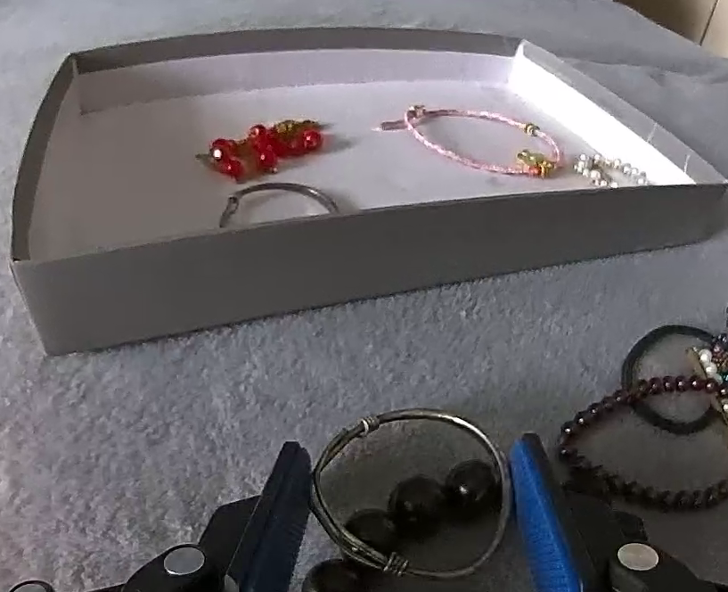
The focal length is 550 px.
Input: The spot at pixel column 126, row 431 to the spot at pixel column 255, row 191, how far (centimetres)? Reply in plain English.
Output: They're about 11.8 centimetres apart.
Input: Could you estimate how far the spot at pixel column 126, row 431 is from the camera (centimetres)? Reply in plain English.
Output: I'd estimate 13.3 centimetres.
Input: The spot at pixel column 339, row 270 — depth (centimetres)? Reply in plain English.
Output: Approximately 16.4 centimetres.
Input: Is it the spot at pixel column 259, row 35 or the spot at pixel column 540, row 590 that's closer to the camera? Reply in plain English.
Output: It looks like the spot at pixel column 540, row 590 is nearer.
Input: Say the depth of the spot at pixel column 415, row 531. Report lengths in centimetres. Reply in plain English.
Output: It's roughly 11.9 centimetres from the lens.
